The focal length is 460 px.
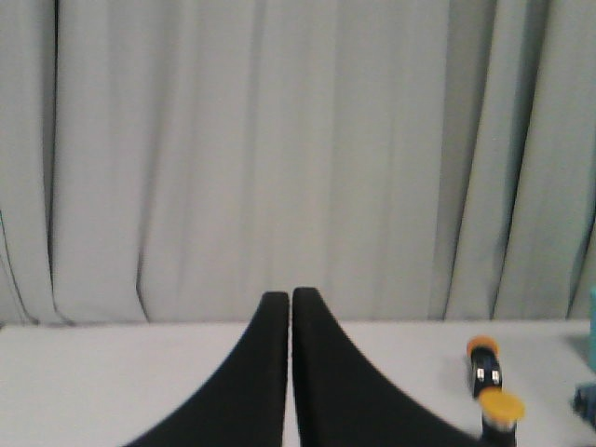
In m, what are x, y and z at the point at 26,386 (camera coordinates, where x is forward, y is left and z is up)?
(0.534, 0.315, -0.212)

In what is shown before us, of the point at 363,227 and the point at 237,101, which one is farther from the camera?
the point at 363,227

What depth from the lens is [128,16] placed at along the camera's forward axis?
559mm

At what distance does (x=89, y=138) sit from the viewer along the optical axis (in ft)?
1.932

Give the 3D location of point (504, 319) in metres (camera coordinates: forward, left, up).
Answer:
(0.725, -0.324, -0.184)

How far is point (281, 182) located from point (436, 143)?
22.2 centimetres

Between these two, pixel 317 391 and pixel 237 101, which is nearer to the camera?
pixel 317 391

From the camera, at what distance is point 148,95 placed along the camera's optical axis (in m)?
0.587

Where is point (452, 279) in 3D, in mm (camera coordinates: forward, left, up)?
(701, -235, -117)

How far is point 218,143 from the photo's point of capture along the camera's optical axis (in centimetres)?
61.1

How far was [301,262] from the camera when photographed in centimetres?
67.1

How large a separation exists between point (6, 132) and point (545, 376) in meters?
0.738

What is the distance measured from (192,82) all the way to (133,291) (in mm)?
306

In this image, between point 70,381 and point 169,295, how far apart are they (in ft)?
0.545

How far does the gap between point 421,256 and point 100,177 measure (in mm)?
464

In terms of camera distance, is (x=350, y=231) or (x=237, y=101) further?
(x=350, y=231)

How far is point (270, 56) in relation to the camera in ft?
1.918

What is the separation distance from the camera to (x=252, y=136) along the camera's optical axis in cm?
61.2

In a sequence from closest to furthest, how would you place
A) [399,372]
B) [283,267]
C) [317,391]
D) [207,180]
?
[317,391], [399,372], [207,180], [283,267]

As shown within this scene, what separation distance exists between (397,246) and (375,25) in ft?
1.004

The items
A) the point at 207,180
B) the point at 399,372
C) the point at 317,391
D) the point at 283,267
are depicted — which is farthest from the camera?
the point at 283,267

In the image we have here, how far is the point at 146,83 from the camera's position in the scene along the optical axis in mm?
583

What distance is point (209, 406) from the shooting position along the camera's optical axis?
0.223 feet
